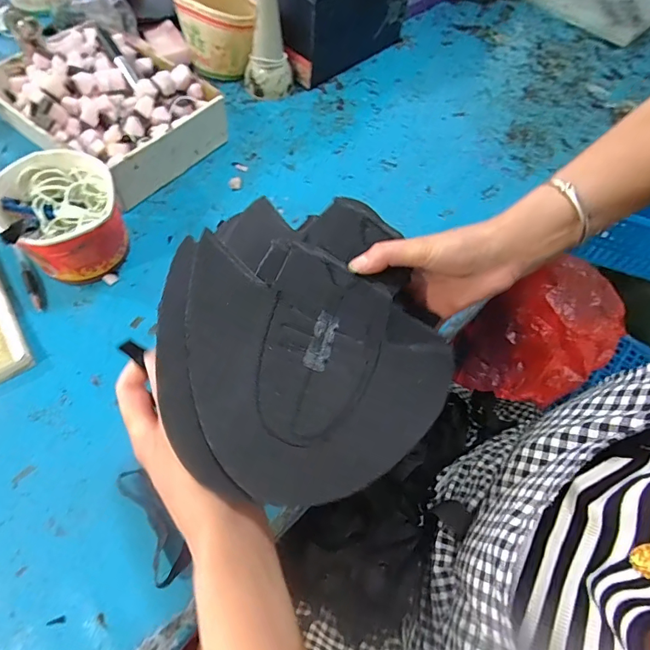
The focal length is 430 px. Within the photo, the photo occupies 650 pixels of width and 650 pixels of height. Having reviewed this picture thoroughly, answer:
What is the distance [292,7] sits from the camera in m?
0.580

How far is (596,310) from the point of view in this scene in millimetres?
807

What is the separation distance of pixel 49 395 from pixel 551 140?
2.332 ft

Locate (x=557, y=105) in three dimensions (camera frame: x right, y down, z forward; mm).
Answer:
(352, -332, 683)

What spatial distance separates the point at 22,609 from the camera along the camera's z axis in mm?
310

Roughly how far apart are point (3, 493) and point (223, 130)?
0.464m

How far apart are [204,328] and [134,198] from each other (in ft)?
1.014

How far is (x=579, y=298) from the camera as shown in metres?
0.809

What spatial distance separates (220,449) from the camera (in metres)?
0.243

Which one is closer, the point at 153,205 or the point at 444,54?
the point at 153,205

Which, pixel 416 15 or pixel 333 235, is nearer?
pixel 333 235

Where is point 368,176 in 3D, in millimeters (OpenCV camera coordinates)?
(54, -191, 564)

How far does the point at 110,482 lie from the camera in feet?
1.152

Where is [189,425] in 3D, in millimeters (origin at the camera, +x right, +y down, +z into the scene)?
(-80, 59, 245)

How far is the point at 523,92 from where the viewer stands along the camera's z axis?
69.0cm

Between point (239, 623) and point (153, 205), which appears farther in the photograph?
point (153, 205)

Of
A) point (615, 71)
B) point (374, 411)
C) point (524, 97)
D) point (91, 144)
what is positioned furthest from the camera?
point (615, 71)

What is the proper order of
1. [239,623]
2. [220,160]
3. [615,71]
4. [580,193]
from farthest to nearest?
[615,71] → [220,160] → [580,193] → [239,623]

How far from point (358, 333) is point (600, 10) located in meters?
0.896

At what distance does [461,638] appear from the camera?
9.92 inches

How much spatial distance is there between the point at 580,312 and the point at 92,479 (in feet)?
2.671

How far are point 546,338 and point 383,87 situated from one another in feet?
1.742

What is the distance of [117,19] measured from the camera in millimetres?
583
